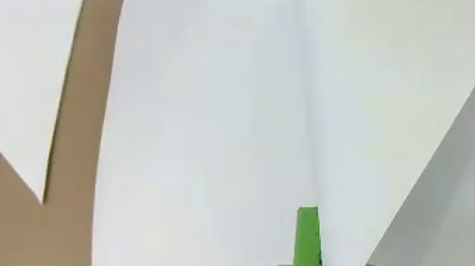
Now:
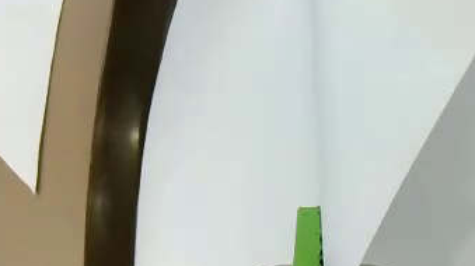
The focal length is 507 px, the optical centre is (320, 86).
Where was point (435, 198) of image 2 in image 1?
out of view
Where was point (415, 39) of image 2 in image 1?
out of view
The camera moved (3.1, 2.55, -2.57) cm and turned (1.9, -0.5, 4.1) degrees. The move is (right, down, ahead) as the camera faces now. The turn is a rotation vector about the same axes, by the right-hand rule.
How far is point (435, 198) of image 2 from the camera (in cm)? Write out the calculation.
Same point in image 1: out of view, so can't triangulate
Depth by eye: about 18.6 cm
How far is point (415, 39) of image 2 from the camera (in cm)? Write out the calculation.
Same point in image 1: out of view, so can't triangulate
Depth by eye: about 19.1 cm
